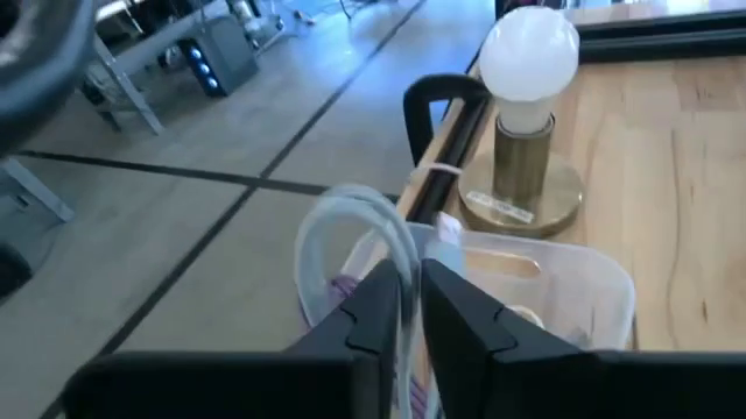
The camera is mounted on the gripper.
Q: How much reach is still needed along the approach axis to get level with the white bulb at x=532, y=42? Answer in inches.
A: about 6 inches
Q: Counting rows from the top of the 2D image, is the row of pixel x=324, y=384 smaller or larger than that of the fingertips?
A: larger
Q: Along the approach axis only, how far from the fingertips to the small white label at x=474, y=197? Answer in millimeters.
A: about 199 millimeters
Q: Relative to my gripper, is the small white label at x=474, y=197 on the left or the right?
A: right
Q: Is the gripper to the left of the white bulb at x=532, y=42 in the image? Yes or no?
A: yes
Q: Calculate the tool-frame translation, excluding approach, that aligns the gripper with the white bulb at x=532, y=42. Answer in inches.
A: right 3 inches; up 3 inches
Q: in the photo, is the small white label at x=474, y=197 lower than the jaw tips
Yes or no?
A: no
